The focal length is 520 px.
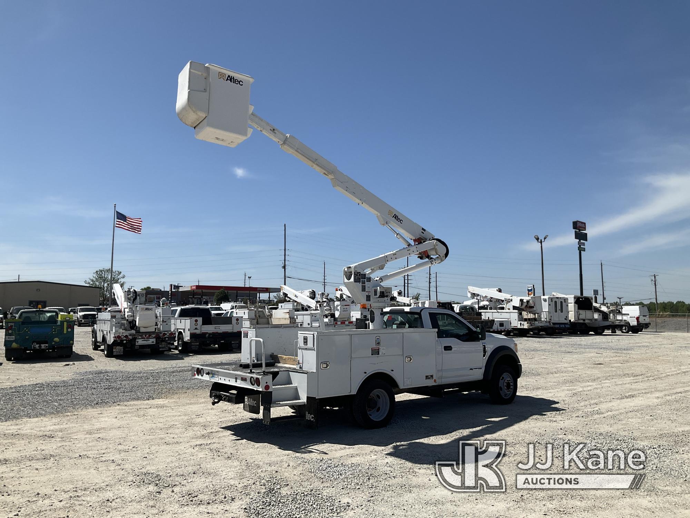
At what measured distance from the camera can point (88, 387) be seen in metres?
12.6

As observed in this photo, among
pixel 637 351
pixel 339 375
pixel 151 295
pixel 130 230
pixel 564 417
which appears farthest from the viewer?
pixel 151 295

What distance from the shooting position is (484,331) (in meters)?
9.95

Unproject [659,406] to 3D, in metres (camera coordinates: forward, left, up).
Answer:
(10.12, -6.08, -2.85)

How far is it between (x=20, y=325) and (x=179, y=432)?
44.7ft

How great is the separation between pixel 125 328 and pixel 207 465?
1549 cm

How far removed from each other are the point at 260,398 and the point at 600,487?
4.33m

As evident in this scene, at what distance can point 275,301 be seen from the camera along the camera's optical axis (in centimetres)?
3366

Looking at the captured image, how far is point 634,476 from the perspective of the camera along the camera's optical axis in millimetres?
5926

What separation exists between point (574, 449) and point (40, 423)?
8355 millimetres

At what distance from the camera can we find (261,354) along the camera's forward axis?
8727 mm

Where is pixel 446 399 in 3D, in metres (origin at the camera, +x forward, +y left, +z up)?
(11.02, -2.13, -2.95)

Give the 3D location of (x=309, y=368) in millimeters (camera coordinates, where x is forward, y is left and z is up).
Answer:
(7543, 503, -1570)

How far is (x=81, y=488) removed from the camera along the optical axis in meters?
5.59

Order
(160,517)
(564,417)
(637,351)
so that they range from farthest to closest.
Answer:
(637,351), (564,417), (160,517)

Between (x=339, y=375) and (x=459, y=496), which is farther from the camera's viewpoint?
(x=339, y=375)

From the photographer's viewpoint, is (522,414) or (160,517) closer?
(160,517)

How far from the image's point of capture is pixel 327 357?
7.59 m

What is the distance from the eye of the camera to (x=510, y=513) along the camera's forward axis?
4.92 meters

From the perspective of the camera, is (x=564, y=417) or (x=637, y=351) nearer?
(x=564, y=417)

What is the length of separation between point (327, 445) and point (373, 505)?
7.66 feet

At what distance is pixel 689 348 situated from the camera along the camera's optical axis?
25.2m

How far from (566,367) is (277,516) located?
1441 cm
